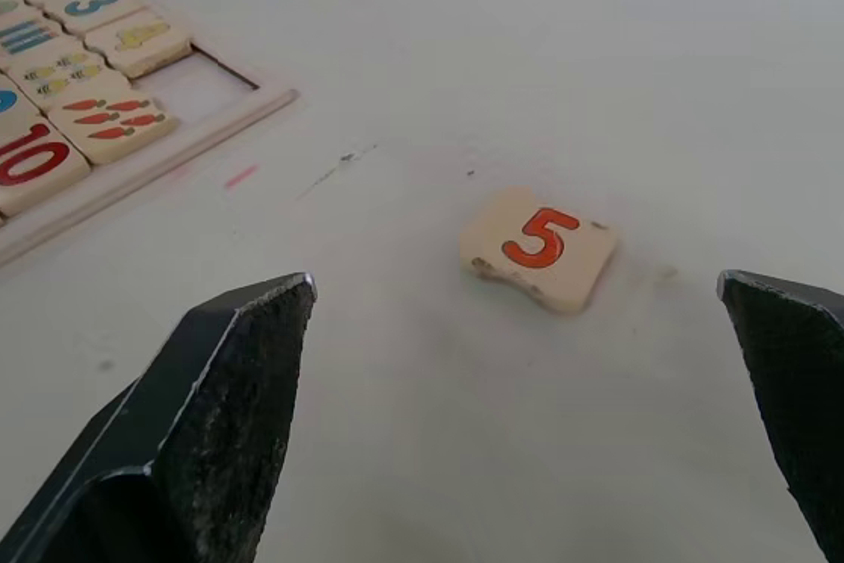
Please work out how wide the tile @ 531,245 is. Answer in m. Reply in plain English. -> Roughly 0.035 meters.
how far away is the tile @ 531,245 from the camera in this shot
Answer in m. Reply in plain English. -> It's roughly 0.149 meters from the lens.
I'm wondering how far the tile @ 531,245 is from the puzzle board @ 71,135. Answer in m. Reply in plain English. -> My estimate is 0.148 meters.
